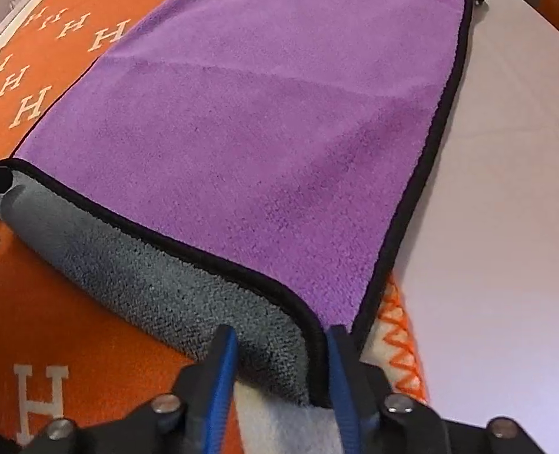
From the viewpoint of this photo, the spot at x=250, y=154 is 18 cm away.
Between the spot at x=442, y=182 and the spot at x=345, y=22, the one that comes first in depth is the spot at x=442, y=182.
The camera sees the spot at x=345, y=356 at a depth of 10 cm.
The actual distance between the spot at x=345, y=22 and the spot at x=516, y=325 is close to 23 cm.
